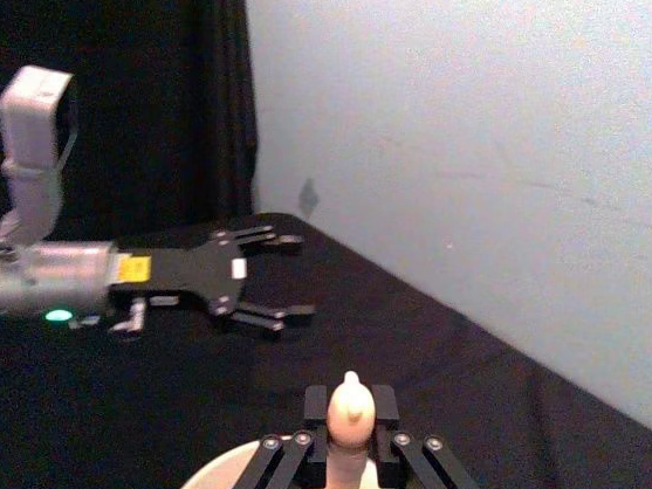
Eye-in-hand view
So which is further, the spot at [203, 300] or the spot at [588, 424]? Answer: The spot at [588, 424].
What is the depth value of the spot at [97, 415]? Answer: 380 mm.
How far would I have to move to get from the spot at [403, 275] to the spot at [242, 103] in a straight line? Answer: 503 mm.
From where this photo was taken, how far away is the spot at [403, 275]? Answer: 641 mm.
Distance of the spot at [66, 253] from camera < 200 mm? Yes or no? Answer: No.
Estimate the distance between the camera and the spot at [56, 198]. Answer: 288 mm.
